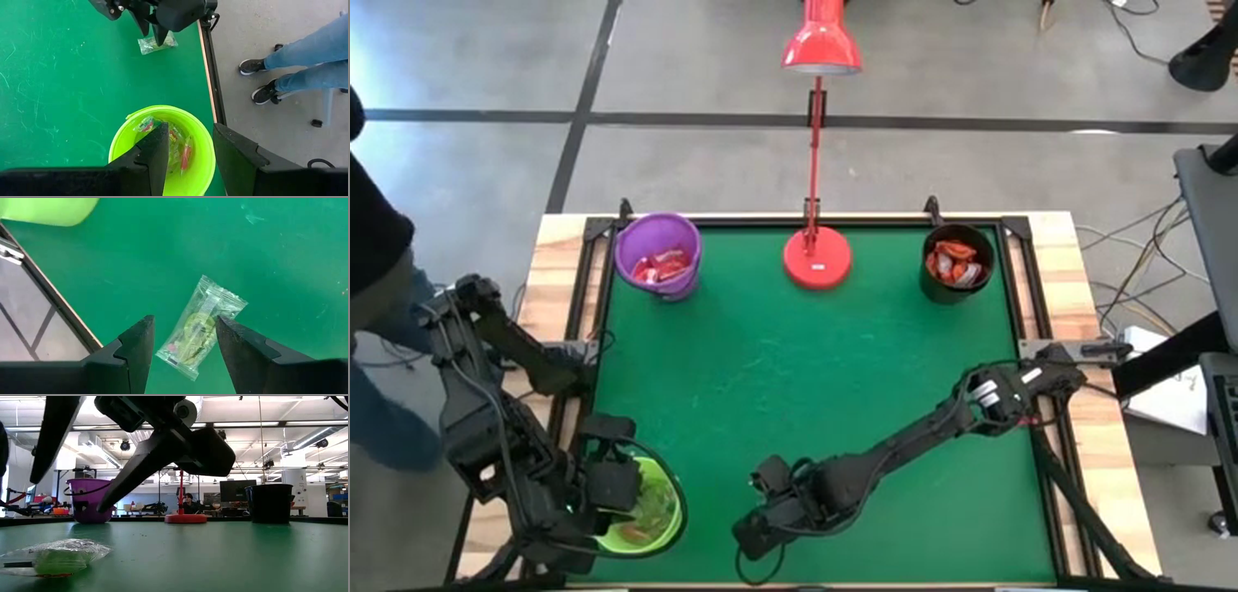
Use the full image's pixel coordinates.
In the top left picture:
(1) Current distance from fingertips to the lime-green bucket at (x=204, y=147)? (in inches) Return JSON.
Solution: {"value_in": 6.7}
